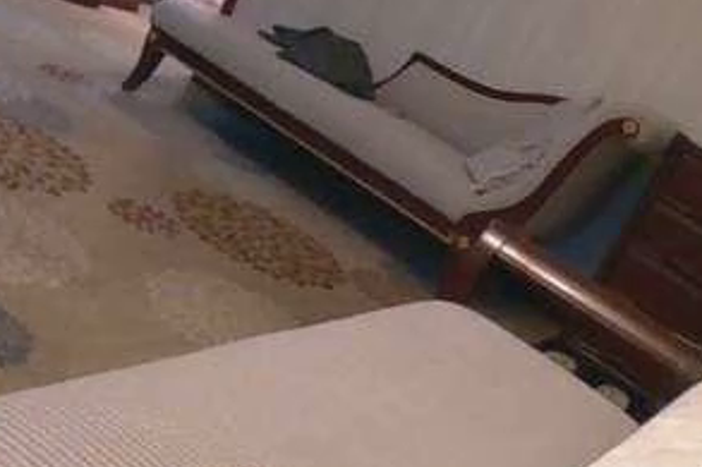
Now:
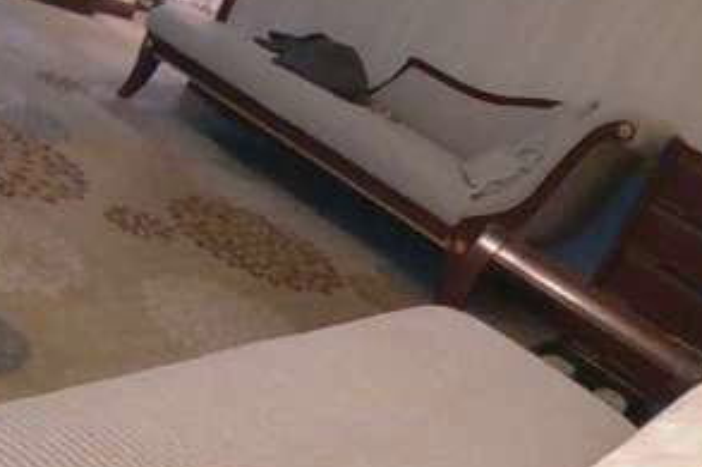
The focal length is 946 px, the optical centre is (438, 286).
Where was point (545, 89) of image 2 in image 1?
[549, 86]
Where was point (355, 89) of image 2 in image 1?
[360, 84]
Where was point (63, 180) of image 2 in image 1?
[66, 173]
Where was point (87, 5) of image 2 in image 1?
out of view
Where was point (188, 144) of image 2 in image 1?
[191, 138]
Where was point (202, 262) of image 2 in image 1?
[205, 256]
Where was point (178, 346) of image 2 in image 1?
[180, 339]
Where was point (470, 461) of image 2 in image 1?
[472, 456]
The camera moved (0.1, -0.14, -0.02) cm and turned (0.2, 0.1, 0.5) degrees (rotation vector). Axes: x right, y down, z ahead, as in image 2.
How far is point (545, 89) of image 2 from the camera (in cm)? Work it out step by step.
In image 1: (549, 86)
Lens distortion: small
Corrected for the turn = (549, 86) rotated by (-0.2, -0.1, -0.5) degrees = (546, 89)
Disparity in x = 546 - 545 = 1 px, too small to triangulate
Depth by eye ≈ 359.8 cm
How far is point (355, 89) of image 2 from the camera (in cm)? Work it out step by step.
In image 1: (360, 84)
Lens distortion: small
Corrected for the turn = (360, 84) rotated by (-0.2, -0.1, -0.5) degrees = (357, 88)
Disparity in x = 357 - 355 = 2 px, too small to triangulate
Depth by eye ≈ 371.1 cm
